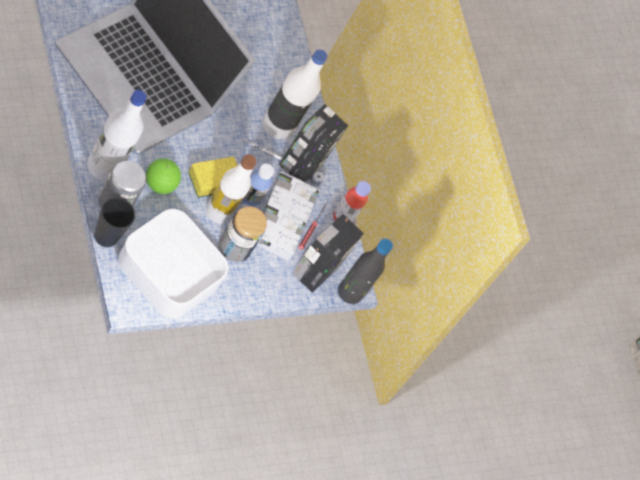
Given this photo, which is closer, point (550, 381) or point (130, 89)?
point (130, 89)

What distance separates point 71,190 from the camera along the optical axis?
566.9 centimetres

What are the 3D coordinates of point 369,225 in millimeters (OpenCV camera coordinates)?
(119, -35, 5641)

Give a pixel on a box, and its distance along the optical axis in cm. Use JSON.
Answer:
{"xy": [327, 253], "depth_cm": 490.3}

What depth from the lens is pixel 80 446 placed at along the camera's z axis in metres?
5.374

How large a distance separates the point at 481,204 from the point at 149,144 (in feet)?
2.400

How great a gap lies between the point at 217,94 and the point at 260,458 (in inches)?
36.34

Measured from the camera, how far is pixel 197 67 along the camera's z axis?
16.834 ft

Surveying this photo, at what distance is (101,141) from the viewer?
16.065 feet

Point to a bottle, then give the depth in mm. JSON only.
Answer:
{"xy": [231, 191], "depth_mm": 4922}

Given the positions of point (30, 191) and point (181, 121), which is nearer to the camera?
point (181, 121)

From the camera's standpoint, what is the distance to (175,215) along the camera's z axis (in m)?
4.958

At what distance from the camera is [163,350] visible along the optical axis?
5.553 m

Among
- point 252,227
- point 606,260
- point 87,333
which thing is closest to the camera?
point 252,227

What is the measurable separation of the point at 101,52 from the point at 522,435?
1468mm

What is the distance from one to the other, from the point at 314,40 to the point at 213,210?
1199 millimetres

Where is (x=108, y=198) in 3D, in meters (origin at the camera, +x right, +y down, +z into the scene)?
(-0.445, -0.087, 4.912)

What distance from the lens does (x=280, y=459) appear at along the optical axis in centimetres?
552.1

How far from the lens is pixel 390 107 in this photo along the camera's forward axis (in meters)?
5.476
